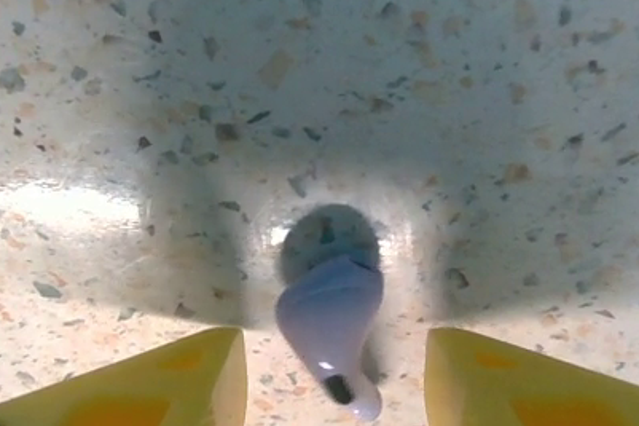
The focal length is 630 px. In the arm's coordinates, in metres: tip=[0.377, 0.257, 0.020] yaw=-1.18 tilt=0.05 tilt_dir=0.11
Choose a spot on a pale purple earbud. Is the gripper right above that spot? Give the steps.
Pale purple earbud: pixel (325, 311)
Spot straight below the gripper: (335, 358)
Offset right in the image ~ -0.001 m
Offset up in the image ~ 0.010 m
Image right, in the arm's axes = (cos(yaw), sin(yaw)) = (cos(-1.18), sin(-1.18)) = (0.381, -0.925)
Image up, in the arm's axes = (-sin(yaw), cos(yaw)) = (0.925, 0.381)
Move = offset right * image right + offset up * image up = -0.001 * (0.381, -0.925) + 0.010 * (0.925, 0.381) = (0.009, 0.005) m
Goal = tip + move = (0.377, 0.257) + (0.009, 0.005) = (0.386, 0.262) m
Length of the move = sqrt(0.009**2 + 0.005**2) = 0.010 m
Lined up (within 0.02 m)? 0.010 < 0.02, so yes
